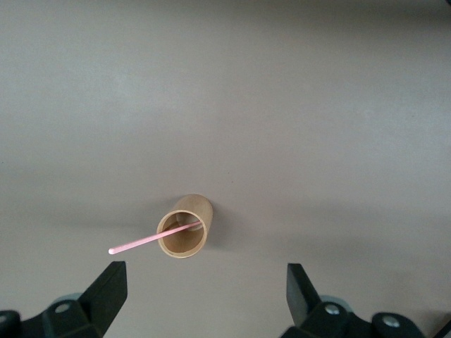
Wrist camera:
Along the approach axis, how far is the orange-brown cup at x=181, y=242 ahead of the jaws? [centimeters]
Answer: 31.4 centimeters
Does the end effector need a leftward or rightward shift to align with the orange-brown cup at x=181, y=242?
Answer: Left
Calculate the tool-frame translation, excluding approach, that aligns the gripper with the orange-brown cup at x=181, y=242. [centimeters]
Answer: Left by 6.8 centimeters, down by 10.7 centimeters
